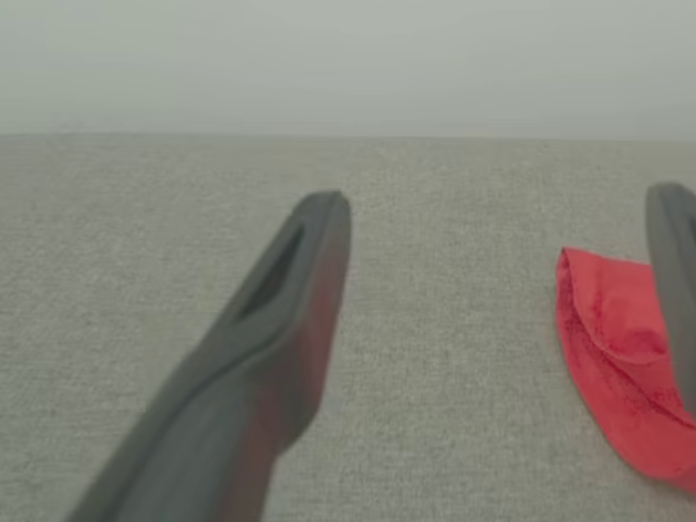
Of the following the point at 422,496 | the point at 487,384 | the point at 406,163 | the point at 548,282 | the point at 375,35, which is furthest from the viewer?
the point at 375,35

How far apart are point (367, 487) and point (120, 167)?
10.89 inches

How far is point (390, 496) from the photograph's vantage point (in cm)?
26.5

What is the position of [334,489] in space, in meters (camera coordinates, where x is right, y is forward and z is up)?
(-0.003, 0.270, -0.075)

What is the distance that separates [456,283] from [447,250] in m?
0.029

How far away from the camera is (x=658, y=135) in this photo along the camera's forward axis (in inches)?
25.48

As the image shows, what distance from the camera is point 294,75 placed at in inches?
25.99

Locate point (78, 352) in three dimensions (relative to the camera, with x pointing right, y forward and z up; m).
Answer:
(-0.103, 0.335, -0.034)

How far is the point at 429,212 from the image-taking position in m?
0.401

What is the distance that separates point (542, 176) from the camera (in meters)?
0.430

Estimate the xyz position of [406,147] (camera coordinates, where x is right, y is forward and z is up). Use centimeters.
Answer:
(3.5, 47.8, 7.2)

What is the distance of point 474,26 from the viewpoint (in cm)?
60.9

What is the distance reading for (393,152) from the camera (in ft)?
1.542

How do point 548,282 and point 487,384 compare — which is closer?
point 487,384

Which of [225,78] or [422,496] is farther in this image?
[225,78]

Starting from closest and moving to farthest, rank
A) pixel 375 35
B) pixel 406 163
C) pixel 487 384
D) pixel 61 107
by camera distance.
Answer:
pixel 487 384 < pixel 406 163 < pixel 375 35 < pixel 61 107

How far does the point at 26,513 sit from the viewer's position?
279mm

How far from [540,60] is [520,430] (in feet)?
1.397

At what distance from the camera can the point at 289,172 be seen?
0.455 meters

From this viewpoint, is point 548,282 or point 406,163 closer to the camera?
point 548,282

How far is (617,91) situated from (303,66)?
276mm

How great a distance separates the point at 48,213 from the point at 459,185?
0.213m

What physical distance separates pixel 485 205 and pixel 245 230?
0.404 ft
